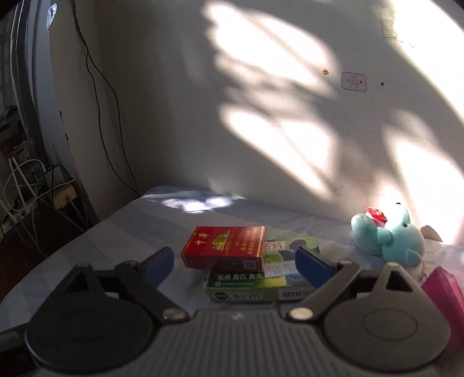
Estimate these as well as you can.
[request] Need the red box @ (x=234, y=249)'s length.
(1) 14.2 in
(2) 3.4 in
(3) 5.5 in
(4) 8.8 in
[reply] (2)
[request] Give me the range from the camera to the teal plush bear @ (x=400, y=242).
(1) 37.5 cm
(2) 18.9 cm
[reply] (2)
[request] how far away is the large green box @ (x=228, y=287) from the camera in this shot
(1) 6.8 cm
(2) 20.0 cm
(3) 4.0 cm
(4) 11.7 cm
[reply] (2)
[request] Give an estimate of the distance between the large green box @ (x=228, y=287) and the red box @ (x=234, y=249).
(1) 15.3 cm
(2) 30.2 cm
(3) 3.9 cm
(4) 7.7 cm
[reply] (3)
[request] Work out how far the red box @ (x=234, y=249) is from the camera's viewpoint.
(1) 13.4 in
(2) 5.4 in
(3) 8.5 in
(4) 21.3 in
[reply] (3)
